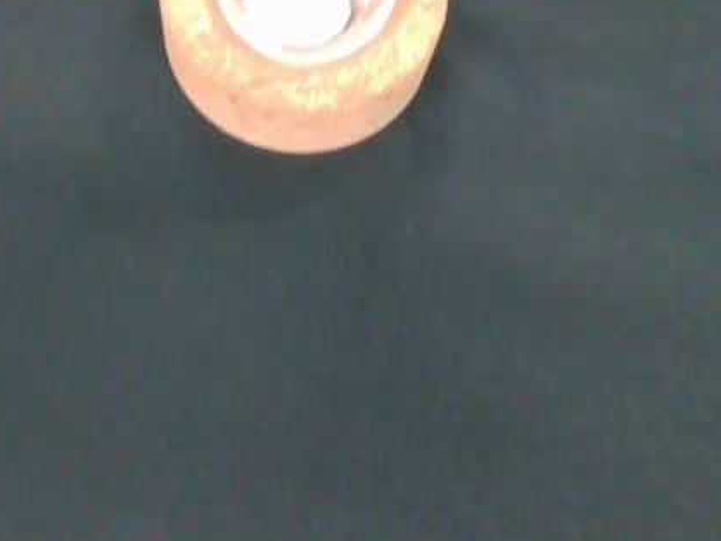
From the viewpoint of this photo, the spot at pixel 263,113 is 27.5 centimeters away.
The range from the camera to the spot at pixel 452,168 is 30.2 centimeters.
In terms of distance to the camera, between the spot at pixel 61,457 and the spot at pixel 645,47 the larger belongs to the spot at pixel 645,47.
Looking through the camera, the spot at pixel 146,275 is about 28.2 centimeters away.
